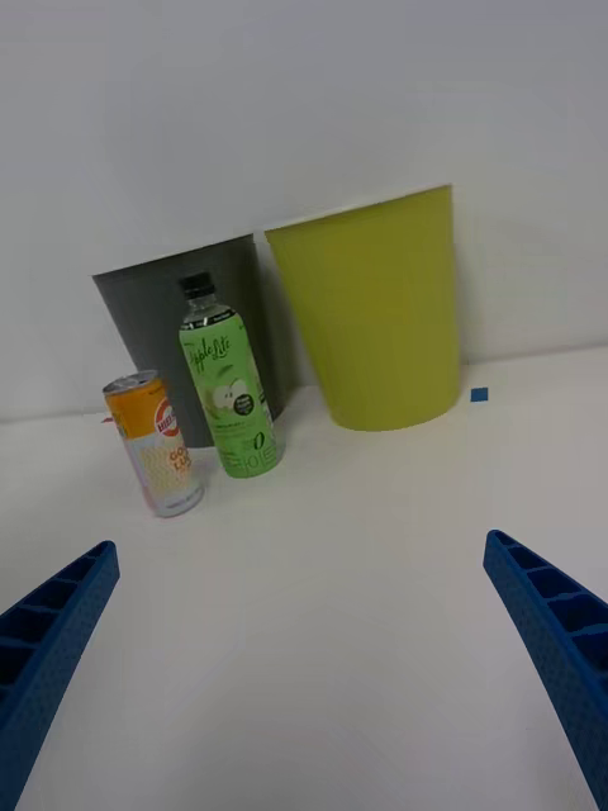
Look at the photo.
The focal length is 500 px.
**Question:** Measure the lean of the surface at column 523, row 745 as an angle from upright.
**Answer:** 90°

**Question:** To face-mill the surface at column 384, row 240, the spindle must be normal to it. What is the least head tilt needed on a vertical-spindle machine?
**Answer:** 81°

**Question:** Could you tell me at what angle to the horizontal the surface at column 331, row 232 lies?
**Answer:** 81°

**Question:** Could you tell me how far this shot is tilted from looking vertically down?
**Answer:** 69°

